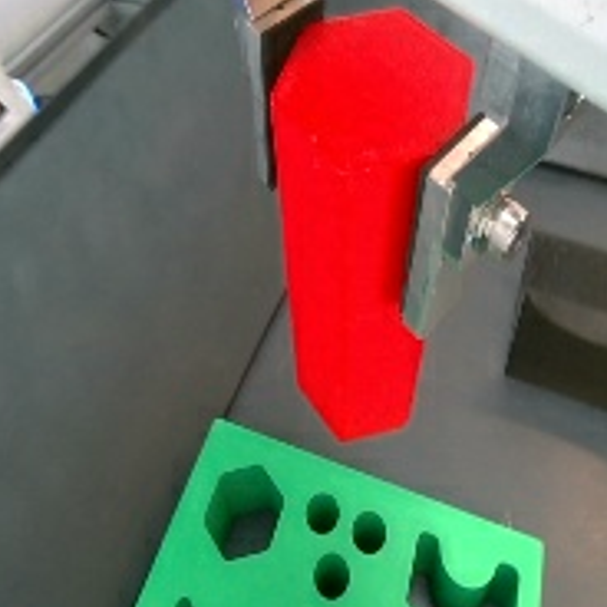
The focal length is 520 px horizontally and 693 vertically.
quick q: the spot at pixel (367, 361) farther from cam than the spot at pixel (153, 47)? Write 1 for yes and 0 for no.
0
Which one's nearer, the spot at pixel (433, 450) or the spot at pixel (21, 489)?
spot at pixel (21, 489)
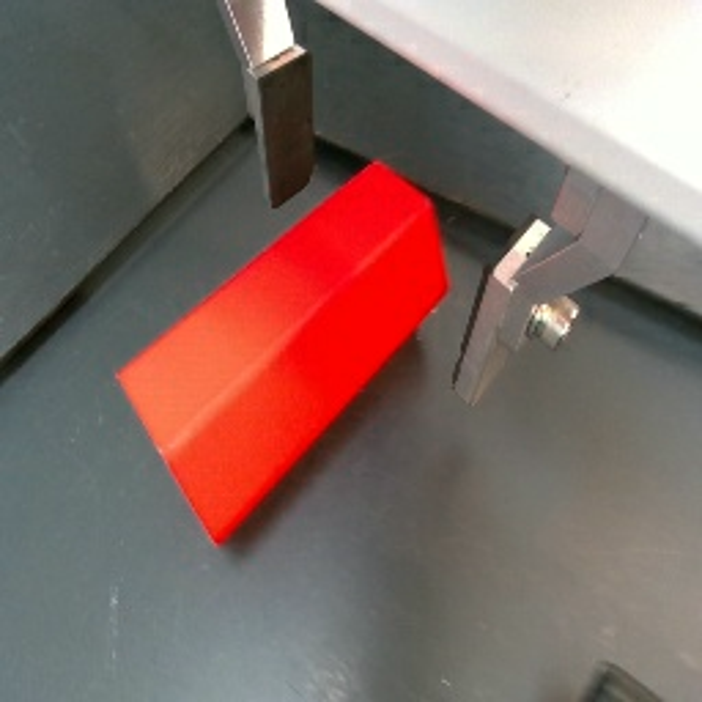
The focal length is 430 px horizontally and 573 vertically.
quick q: the spot at pixel (146, 50) farther from cam than the spot at pixel (212, 656)? Write 1 for yes and 0 for no.
1
Which one's nearer, the spot at pixel (89, 207) or the spot at pixel (401, 278)?
spot at pixel (401, 278)
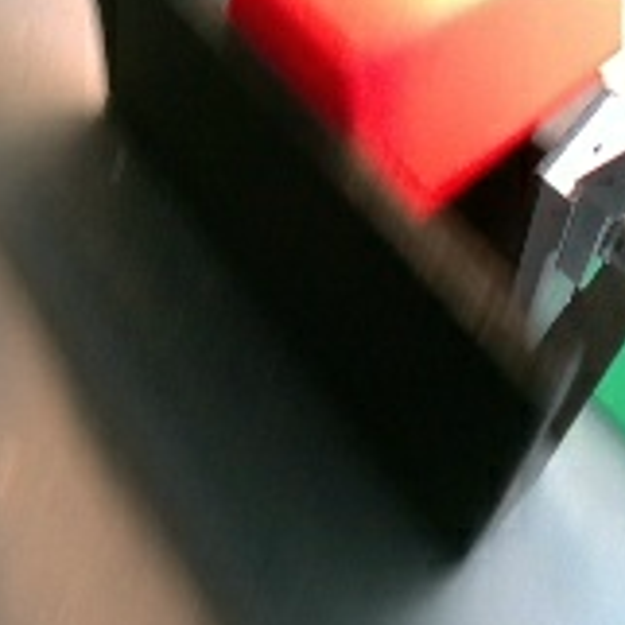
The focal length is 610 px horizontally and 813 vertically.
quick q: the spot at pixel (522, 494) farther from cam than the spot at pixel (9, 401)? Write 1 for yes and 0 for no.
1
